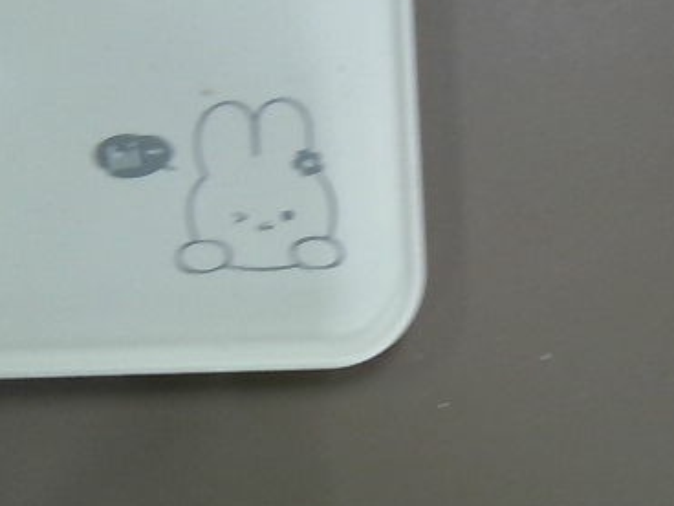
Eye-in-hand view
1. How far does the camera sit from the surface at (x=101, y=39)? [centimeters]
About 32.7cm.
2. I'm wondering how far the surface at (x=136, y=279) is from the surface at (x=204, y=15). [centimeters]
About 10.0cm.
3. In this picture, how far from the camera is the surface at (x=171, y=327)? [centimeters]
About 31.5cm.
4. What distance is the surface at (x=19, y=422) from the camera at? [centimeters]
About 31.8cm.
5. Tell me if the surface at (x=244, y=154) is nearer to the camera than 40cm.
Yes.
